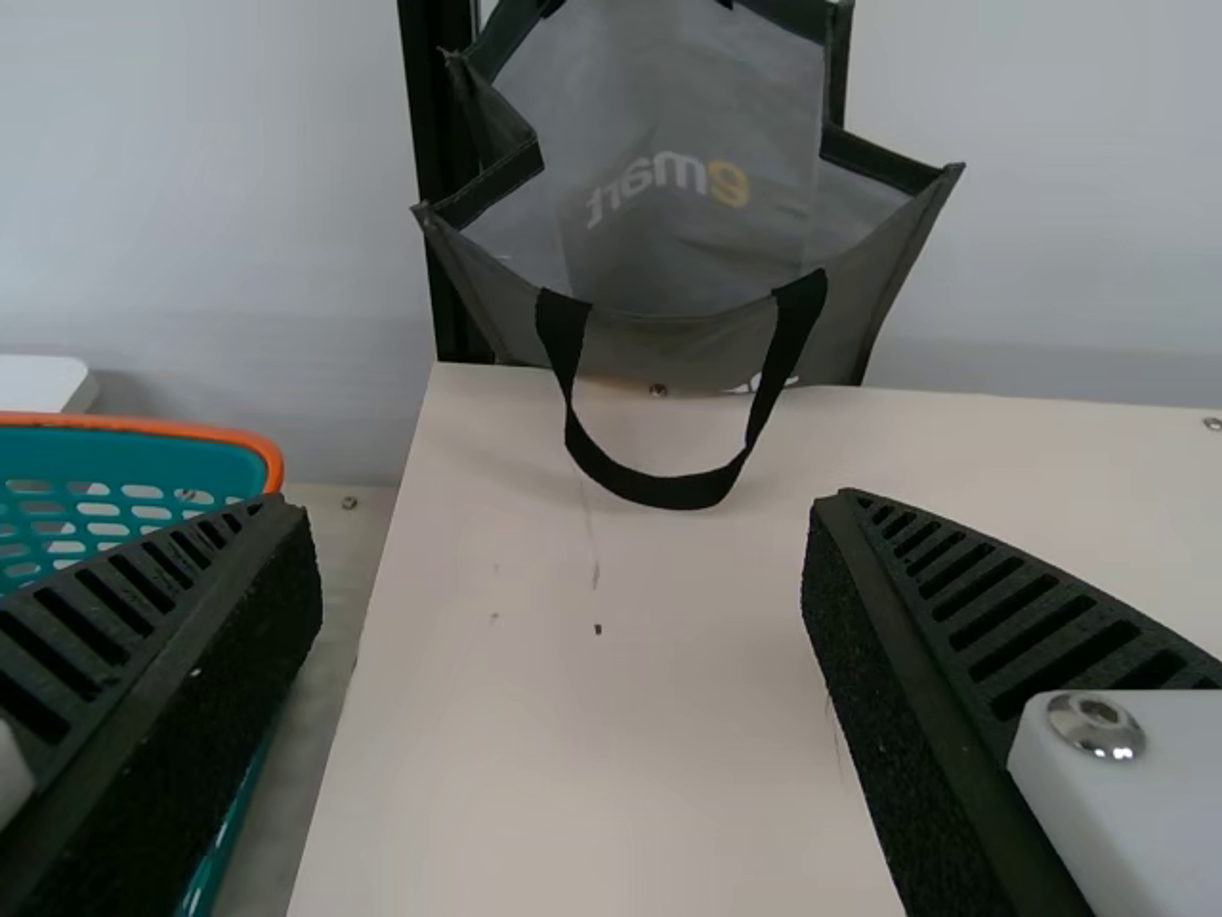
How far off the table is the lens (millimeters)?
366 millimetres

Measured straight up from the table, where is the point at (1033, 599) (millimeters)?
293 millimetres

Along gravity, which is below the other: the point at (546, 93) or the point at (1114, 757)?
the point at (546, 93)

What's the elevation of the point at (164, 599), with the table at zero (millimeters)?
284 millimetres

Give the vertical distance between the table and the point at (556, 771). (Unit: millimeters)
0 millimetres

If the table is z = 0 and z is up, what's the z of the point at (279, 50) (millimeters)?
156 millimetres

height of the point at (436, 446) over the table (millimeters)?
0 millimetres

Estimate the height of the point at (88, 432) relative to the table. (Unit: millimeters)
38 millimetres

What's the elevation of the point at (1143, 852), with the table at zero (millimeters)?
308 millimetres

